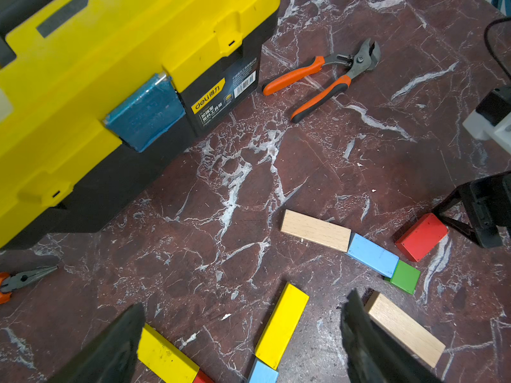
Where does the big pliers at (363, 61) sit, left or right, with respect to the gripper?
=> Right.
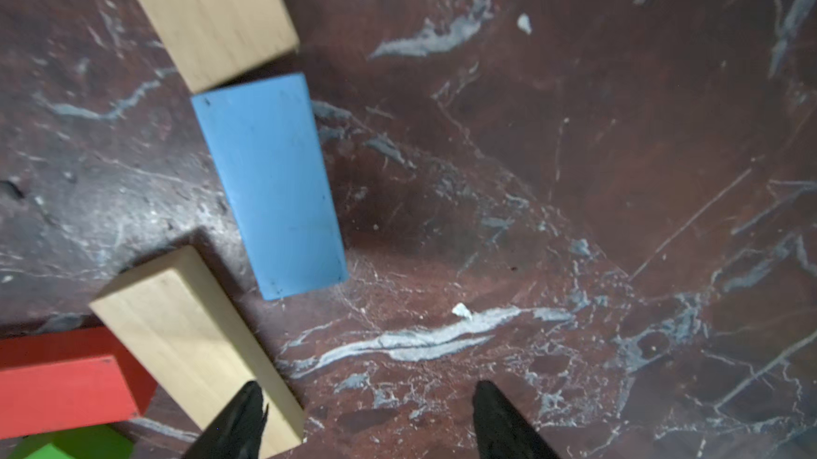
Where does the red block at (9, 388) sit, left or right, with respect to the gripper?
=> Left.
